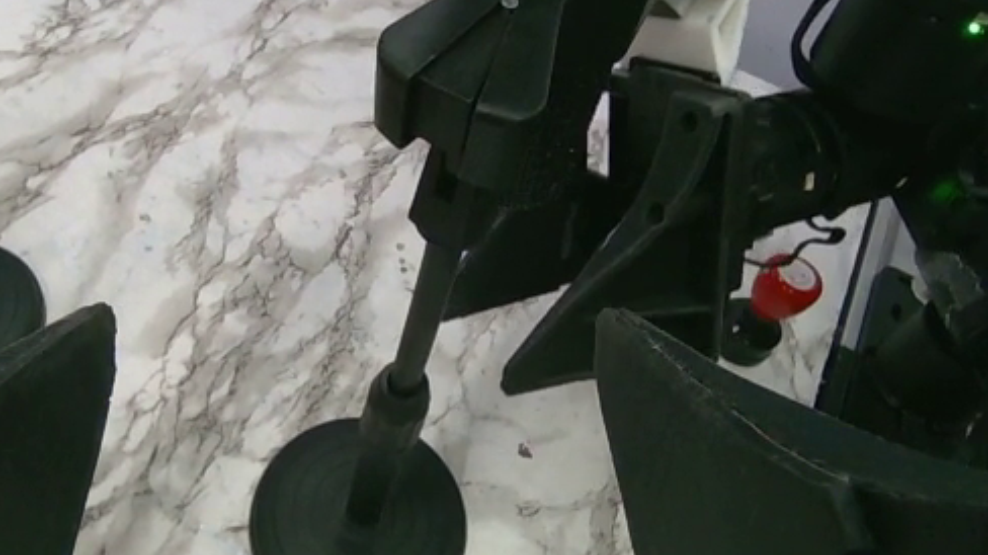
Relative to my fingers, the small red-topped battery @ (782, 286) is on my right.
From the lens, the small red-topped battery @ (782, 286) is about four hundred fifty-eight millimetres away.
